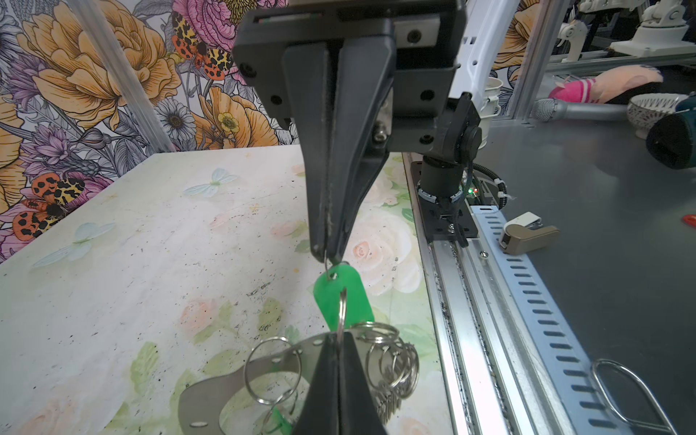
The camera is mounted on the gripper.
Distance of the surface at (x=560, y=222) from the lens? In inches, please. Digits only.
14

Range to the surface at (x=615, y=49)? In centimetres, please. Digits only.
86

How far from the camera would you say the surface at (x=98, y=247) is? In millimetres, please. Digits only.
436

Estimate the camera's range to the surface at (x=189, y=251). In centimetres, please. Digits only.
40

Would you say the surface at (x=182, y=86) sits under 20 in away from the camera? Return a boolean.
false

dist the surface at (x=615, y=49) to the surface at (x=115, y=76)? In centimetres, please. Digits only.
161

